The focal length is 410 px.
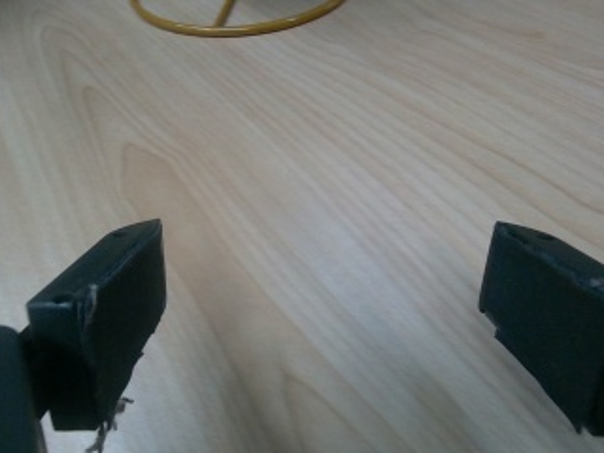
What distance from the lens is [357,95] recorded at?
204 millimetres

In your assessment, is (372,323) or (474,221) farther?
(474,221)

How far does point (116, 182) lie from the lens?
168 millimetres

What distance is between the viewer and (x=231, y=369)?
12.1cm

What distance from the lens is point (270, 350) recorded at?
0.407ft

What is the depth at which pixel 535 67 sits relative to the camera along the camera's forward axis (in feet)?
0.708

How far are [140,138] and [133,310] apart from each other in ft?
0.428

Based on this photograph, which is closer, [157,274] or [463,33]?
[157,274]

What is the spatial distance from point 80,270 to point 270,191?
103 mm

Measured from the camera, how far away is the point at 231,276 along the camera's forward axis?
0.459 ft

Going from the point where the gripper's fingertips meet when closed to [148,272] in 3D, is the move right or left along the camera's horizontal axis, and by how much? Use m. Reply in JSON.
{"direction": "left", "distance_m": 0.035}

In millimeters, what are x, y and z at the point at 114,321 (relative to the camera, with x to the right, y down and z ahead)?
(-32, 16, 69)

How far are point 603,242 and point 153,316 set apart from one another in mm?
151

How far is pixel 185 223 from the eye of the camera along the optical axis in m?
0.154

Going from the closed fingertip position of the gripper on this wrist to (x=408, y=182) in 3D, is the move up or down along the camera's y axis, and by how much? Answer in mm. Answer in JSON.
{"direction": "up", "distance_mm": 24}

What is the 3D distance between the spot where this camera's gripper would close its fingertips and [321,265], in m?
0.031

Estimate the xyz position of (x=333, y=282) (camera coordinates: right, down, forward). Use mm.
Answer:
(10, 19, 138)

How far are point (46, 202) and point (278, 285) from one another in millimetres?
104

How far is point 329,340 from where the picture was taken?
0.414ft

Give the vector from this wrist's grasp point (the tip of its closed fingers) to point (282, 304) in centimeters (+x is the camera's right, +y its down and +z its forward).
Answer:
(-1.0, 1.9, 2.1)

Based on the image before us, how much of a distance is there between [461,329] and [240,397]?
70mm

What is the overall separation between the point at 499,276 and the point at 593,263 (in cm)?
1.9

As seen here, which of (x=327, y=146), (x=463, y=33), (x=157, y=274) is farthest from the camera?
(x=463, y=33)

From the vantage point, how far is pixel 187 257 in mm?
145

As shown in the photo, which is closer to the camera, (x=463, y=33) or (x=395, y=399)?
(x=395, y=399)

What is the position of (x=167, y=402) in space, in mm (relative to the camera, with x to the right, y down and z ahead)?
(-38, 50, 115)

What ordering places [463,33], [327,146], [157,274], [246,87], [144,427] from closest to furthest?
[157,274] < [144,427] < [327,146] < [246,87] < [463,33]
